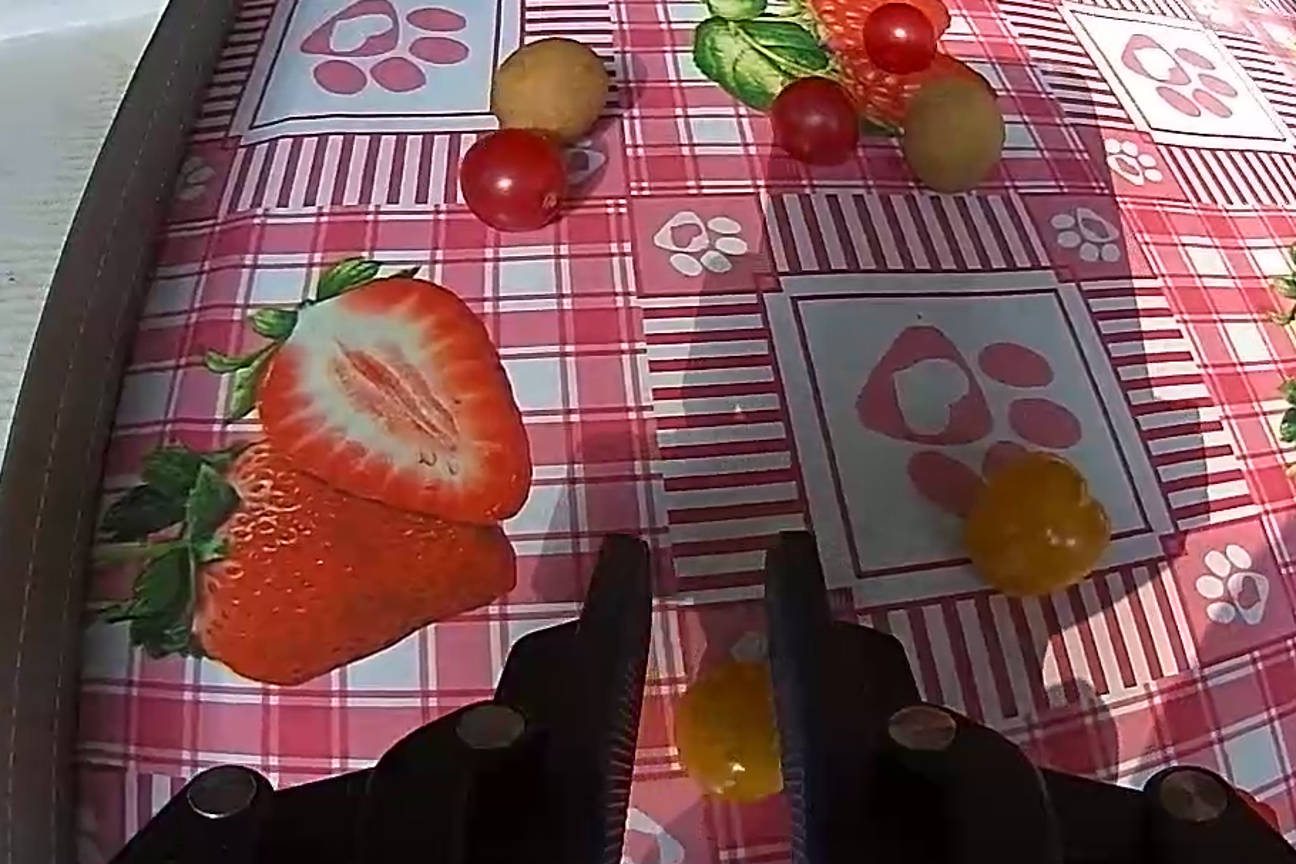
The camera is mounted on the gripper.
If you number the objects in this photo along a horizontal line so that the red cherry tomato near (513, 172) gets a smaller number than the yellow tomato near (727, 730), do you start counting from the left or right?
left
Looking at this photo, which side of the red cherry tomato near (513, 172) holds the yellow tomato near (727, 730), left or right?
right
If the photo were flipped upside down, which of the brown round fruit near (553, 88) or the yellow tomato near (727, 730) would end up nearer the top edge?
the yellow tomato
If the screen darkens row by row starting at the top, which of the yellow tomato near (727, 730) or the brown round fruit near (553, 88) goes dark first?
the brown round fruit
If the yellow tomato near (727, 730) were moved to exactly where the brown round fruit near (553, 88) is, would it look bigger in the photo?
no
